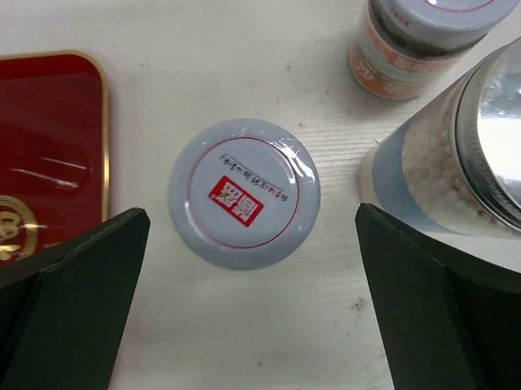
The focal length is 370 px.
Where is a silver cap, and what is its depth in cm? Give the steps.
Position in the image: (511, 110)
Edges: (509, 45), (509, 225)
Size in the image = 225 - 45 = 180 px
True size: about 4.7 cm
Depth = focal length * true size / size in the image = 370 * 4.7 / 180 = 9.7 cm
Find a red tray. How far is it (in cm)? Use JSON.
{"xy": [38, 189], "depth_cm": 24.9}
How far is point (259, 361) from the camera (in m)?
0.228
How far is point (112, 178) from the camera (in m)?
0.250
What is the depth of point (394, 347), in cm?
10.7
